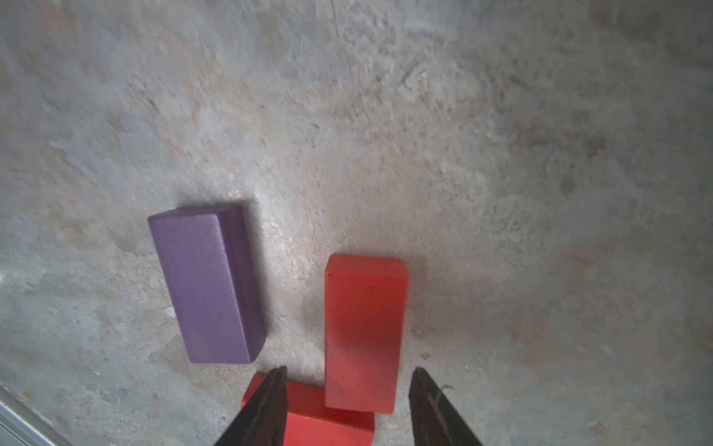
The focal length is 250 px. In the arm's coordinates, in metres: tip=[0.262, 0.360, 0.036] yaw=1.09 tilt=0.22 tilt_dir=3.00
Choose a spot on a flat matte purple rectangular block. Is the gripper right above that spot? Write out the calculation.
Flat matte purple rectangular block: at (208, 285)
Going straight down, the gripper lands at: (349, 365)
Gap right in the picture ≈ -0.058 m
Gap up in the picture ≈ 0.029 m
Picture right, in the arm's axes = (cos(yaw), sin(yaw)) = (cos(1.09), sin(1.09)) = (0.462, 0.887)
Picture up, in the arm's axes = (-sin(yaw), cos(yaw)) = (-0.887, 0.462)
Move = gap right × picture right + gap up × picture up = -0.058 × (0.462, 0.887) + 0.029 × (-0.887, 0.462) = (-0.053, -0.038) m
Goal = tip + move = (0.262, 0.360) + (-0.053, -0.038) = (0.209, 0.322) m
Length of the move = √((-0.053)² + (-0.038)²) = 0.065 m
Lined up (within 0.02 m)? 0.065 ≥ 0.02, so no
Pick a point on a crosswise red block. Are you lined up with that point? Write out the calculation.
Crosswise red block: at (331, 429)
Going straight down, the gripper lands at: (349, 365)
Gap right in the picture ≈ -0.009 m
Gap up in the picture ≈ -0.037 m
Picture right, in the arm's axes = (cos(yaw), sin(yaw)) = (cos(1.09), sin(1.09)) = (0.462, 0.887)
Picture up, in the arm's axes = (-sin(yaw), cos(yaw)) = (-0.887, 0.462)
Move = gap right × picture right + gap up × picture up = -0.009 × (0.462, 0.887) + (-0.037) × (-0.887, 0.462) = (0.029, -0.025) m
Goal = tip + move = (0.262, 0.360) + (0.029, -0.025) = (0.291, 0.335) m
Length of the move = √(0.029² + (-0.025)²) = 0.038 m
Lined up (within 0.02 m)? 0.038 ≥ 0.02, so no
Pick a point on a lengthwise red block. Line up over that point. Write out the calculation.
Lengthwise red block: at (362, 309)
Going straight down, the gripper lands at: (349, 365)
Gap right in the picture ≈ 0.005 m
Gap up in the picture ≈ 0.024 m
Picture right, in the arm's axes = (cos(yaw), sin(yaw)) = (cos(1.09), sin(1.09)) = (0.462, 0.887)
Picture up, in the arm's axes = (-sin(yaw), cos(yaw)) = (-0.887, 0.462)
Move = gap right × picture right + gap up × picture up = 0.005 × (0.462, 0.887) + 0.024 × (-0.887, 0.462) = (-0.019, 0.016) m
Goal = tip + move = (0.262, 0.360) + (-0.019, 0.016) = (0.243, 0.376) m
Length of the move = √((-0.019)² + 0.016²) = 0.025 m
Already lined up (within 0.02 m)? 0.025 ≥ 0.02, so no
